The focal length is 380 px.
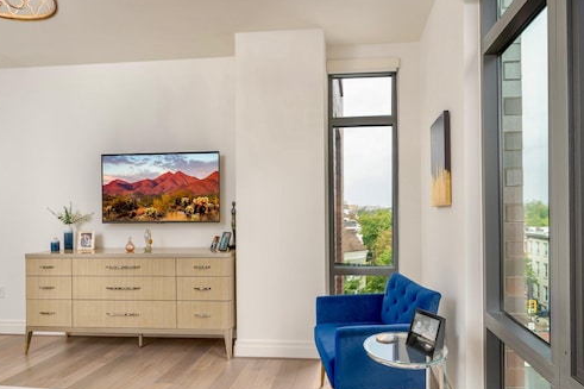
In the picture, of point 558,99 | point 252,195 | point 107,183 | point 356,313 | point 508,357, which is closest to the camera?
point 558,99

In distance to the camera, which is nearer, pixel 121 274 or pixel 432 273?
pixel 432 273

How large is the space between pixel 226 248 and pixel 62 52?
2.57 metres

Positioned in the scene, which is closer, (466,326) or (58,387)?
(466,326)

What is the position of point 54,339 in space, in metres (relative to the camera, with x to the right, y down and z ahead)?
(-2.51, 1.55, 4.23)

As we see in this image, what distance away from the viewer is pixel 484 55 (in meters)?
2.02

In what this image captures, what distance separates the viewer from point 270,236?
11.6 ft

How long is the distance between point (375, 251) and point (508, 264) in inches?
77.5

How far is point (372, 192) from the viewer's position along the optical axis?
3.87m

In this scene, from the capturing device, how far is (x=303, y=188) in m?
3.50

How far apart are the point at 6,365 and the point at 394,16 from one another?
450 cm

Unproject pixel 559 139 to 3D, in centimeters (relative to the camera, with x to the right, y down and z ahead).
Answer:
(91, -19, 124)

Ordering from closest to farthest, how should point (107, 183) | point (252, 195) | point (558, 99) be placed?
1. point (558, 99)
2. point (252, 195)
3. point (107, 183)

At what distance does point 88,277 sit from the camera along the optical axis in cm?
376

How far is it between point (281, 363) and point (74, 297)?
207 centimetres

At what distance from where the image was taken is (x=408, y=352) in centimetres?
174

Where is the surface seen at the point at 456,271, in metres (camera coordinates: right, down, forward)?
(1.02, 0.48, 2.27)

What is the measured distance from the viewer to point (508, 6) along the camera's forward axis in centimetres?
180

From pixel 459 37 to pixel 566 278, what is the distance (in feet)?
5.33

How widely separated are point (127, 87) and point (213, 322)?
2.68 meters

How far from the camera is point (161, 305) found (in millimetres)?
3614

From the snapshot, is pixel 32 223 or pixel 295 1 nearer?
pixel 295 1

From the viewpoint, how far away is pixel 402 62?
3.78m
